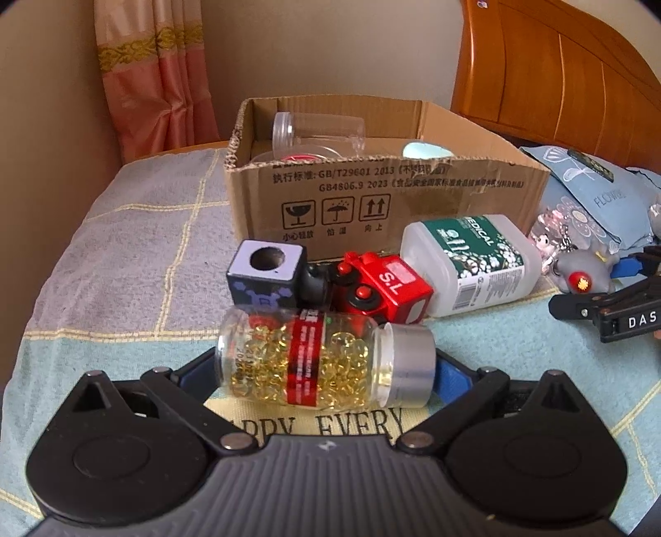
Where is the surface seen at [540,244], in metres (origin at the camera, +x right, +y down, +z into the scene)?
(0.189, -0.029, 0.224)

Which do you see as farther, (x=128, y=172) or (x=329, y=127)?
(x=128, y=172)

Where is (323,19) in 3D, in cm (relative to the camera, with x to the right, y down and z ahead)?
(-1.1, -73.3, 64.7)

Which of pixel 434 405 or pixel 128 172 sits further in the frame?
pixel 128 172

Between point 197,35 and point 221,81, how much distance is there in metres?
0.24

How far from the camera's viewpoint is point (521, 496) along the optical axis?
0.04 meters

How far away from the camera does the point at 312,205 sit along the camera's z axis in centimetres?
18.1

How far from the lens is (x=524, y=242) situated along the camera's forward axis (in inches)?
7.15

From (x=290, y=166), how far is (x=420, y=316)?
0.380ft

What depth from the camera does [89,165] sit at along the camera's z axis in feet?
1.55

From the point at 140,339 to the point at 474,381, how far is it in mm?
182

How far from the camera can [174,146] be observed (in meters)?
0.56

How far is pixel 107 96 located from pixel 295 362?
2.305 feet

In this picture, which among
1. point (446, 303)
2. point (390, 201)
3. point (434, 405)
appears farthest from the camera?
point (390, 201)

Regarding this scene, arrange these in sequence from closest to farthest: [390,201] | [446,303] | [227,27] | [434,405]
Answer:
[434,405], [446,303], [390,201], [227,27]

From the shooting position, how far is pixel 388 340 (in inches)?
5.00

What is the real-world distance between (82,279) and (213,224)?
0.12m

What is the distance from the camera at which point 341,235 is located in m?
0.20

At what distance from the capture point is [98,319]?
168 mm

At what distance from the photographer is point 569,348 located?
0.553 feet

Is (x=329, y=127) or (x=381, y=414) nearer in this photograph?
(x=381, y=414)

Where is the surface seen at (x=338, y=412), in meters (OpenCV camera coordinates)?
(0.006, 0.067, 0.142)

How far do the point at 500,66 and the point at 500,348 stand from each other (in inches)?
33.20
